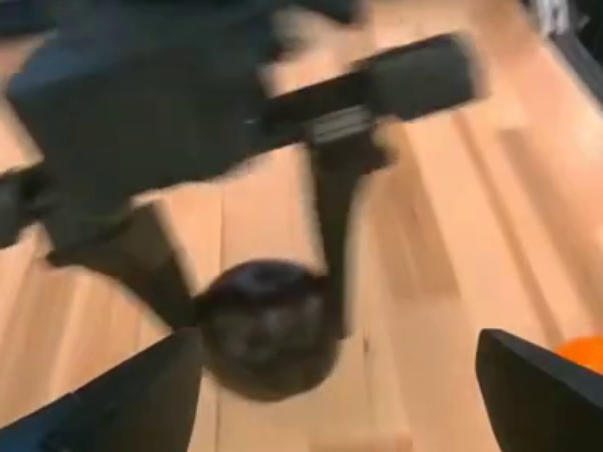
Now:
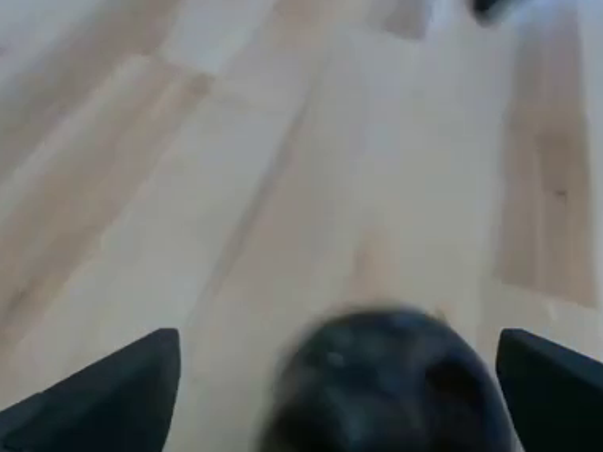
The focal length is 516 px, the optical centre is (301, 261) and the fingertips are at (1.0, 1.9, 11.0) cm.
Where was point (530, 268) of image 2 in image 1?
[409, 282]
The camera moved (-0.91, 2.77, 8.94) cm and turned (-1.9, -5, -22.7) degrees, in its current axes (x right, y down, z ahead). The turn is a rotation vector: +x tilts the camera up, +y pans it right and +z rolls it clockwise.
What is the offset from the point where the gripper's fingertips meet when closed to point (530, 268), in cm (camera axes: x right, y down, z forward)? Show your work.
Match in image 1: (409, 282)
Lens distortion: small
Corrected for the turn = (409, 282) rotated by (1.9, 5, 22.7) degrees = (442, 315)
Shift in x = 442 - 530 = -88 px
Pixels from centre = 442 - 301 = 141 px
Depth = (focal length * move right - pixels from centre * move ahead) / shift = (516 * (-0.91) - 141 * 8.94) / (-88) = (-469.56 - 1260.54) / (-88) = -1730.1 / (-88) = 19.7 cm
Right of the camera = (x - centre x) * depth / focal length = (530 - 301) * 19.7 / 516 = 8.7 cm
Down from the camera = (y - centre y) * depth / focal length = (268 - 261) * 19.7 / 516 = 0.3 cm
From the fingertips = (right, down, depth) - fingertips = (8.7, 0.3, 19.7) - (1.0, 1.9, 11.0) = (7.7, -1.6, 8.7) cm
Would the fingertips close on that exact spot? no
